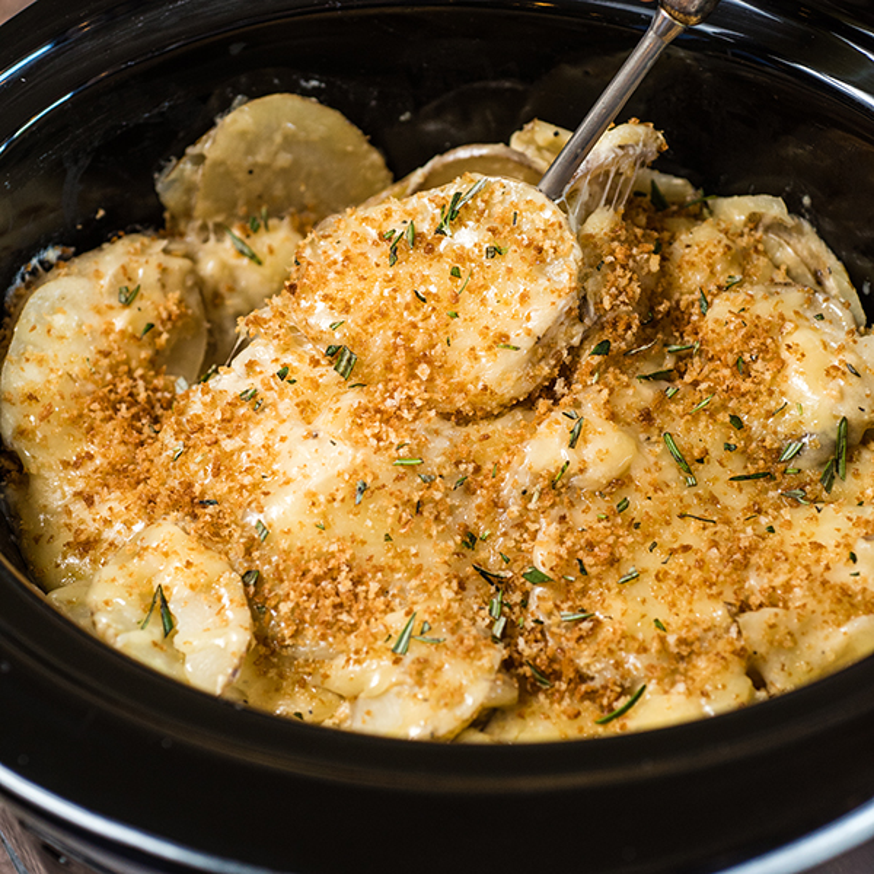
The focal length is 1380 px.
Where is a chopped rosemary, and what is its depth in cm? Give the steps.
Location: (841, 449)
Edges: (841, 478), (842, 417)
Apparent size = √((842 − 841)² + (478 − 417)²) = 61 px
Real size ≈ 1.4 cm
Distance = focal length × real size ÷ apparent size = 1380 × 1.4 ÷ 61 = 31.7 cm
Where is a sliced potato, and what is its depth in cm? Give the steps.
Location: (440, 292)
Edges: (248, 321), (577, 289)
Apparent size = √((577 − 248)² + (321 − 289)²) = 331 px
Real size ≈ 7.7 cm
Distance = focal length × real size ÷ apparent size = 1380 × 7.7 ÷ 331 = 32.1 cm
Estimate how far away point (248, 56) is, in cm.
35.7
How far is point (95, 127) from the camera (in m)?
0.347
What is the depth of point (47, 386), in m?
0.330
